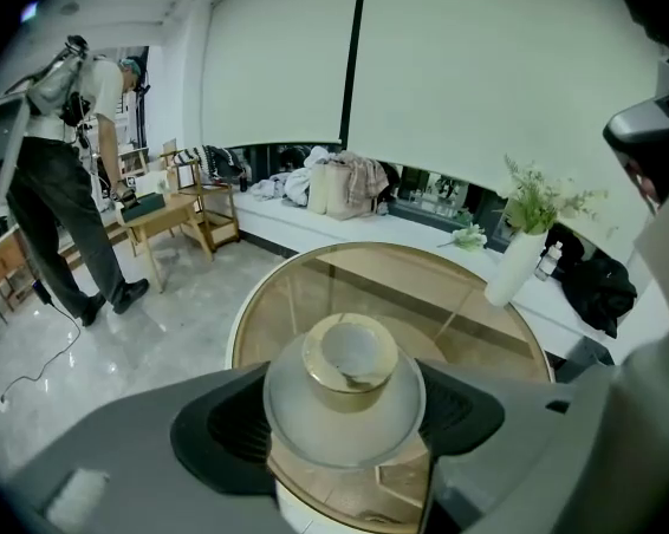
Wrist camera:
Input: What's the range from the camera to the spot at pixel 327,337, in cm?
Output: Around 7.4 centimeters
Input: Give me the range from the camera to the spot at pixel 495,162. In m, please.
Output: Around 0.556 meters
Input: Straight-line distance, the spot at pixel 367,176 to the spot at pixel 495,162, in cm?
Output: Around 60.7 centimeters
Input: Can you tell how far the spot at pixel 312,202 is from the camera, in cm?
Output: Around 91.5 centimeters
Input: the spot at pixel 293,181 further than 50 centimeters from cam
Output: Yes
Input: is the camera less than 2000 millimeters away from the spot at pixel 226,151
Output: Yes
